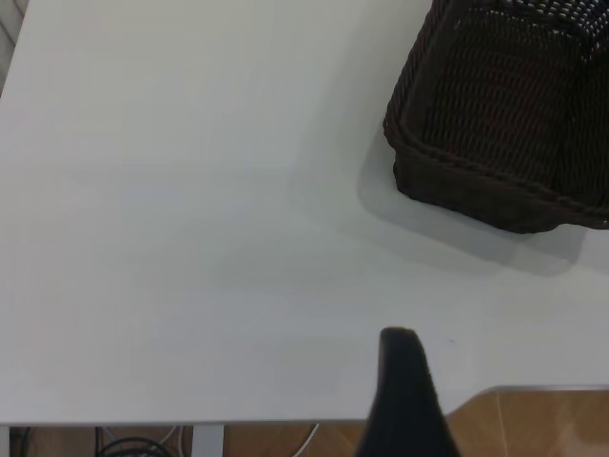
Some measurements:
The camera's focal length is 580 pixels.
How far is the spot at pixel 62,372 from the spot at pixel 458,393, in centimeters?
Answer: 31.1 centimeters
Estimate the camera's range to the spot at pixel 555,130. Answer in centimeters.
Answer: 53.8 centimeters
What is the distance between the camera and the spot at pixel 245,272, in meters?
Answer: 0.498 meters
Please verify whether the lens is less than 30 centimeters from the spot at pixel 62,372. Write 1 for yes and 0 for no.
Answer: 0
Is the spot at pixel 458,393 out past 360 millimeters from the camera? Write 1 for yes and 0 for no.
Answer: 1
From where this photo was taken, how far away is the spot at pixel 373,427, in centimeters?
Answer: 8.7 centimeters
